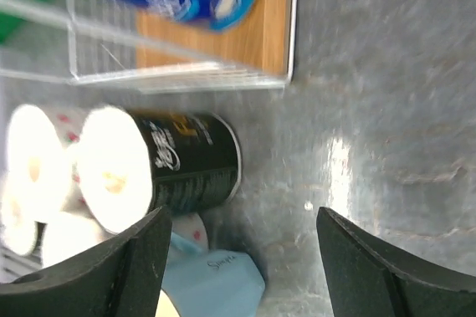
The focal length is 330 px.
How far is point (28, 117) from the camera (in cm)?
29.8
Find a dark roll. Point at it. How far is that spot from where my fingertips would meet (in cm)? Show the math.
Where the fingertips would meet: at (243, 215), depth ≈ 14.9 cm
Dark roll: at (182, 169), depth ≈ 24.2 cm
Forward = object depth - fingertip depth = 24.2 - 14.9 = 9.3 cm
Right of the fingertips ≈ -4.6 cm
Down from the fingertips ≈ -2.1 cm
Distance = √(forward² + right² + down²) = √(9.3² + (-4.6)² + (-2.1)²) = 10.6 cm
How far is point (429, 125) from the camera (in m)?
0.215
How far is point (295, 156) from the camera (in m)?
0.273
